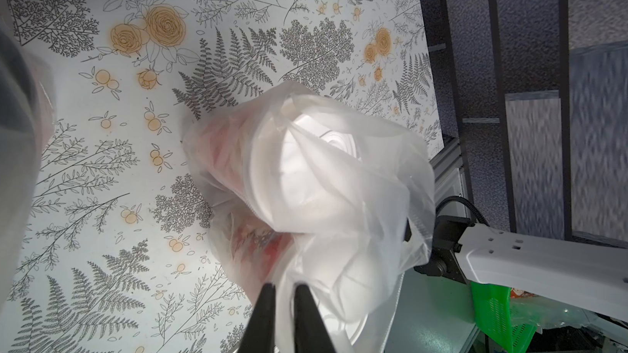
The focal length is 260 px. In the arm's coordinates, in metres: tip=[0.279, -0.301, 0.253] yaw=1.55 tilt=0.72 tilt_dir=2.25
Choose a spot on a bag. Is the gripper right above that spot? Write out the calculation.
Bag: pixel (312, 176)
Spot straight below the gripper: (165, 190)
Offset right in the image ≈ 0.047 m
Offset up in the image ≈ 0.033 m
Image right, in the arm's axes = (cos(yaw), sin(yaw)) = (cos(1.55), sin(1.55)) = (0.021, 1.000)
Image up, in the arm's axes = (-sin(yaw), cos(yaw)) = (-1.000, 0.021)
Move = offset right * image right + offset up * image up = 0.047 * (0.021, 1.000) + 0.033 * (-1.000, 0.021) = (-0.032, 0.048) m
Goal = tip + move = (0.279, -0.301) + (-0.032, 0.048) = (0.247, -0.253) m
Length of the move = sqrt((-0.032)^2 + 0.048^2) = 0.058 m
Lined up (within 0.02 m)? 0.058 >= 0.02, so no
